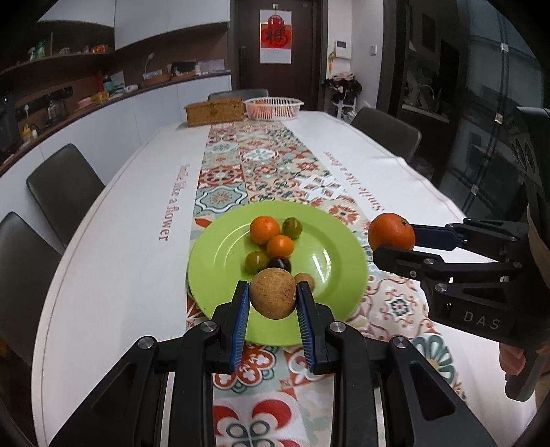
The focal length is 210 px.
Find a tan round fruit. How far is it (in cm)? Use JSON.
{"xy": [274, 286], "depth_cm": 10.7}
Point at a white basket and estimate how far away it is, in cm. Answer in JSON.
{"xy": [270, 107], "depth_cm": 78.7}
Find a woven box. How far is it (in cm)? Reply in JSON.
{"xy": [228, 109], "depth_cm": 77.9}
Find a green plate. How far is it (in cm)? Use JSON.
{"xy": [327, 250], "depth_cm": 27.7}
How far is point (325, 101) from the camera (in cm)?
191.5
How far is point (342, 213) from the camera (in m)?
0.346
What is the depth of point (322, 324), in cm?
7.9
